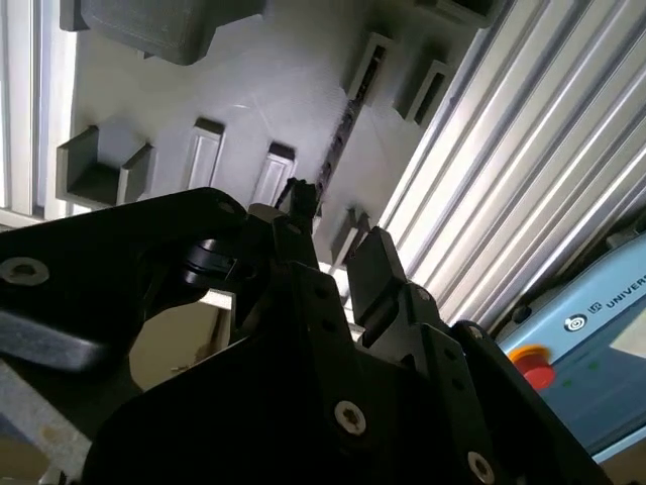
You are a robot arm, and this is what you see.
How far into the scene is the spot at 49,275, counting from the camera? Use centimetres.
6.7 centimetres.

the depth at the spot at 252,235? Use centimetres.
10.7 centimetres.

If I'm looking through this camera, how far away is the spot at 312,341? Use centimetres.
7.3 centimetres.

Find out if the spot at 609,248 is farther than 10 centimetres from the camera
Yep.

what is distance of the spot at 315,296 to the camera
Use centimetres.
8.6 centimetres.

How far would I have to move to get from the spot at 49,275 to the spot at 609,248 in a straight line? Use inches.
13.6 inches.

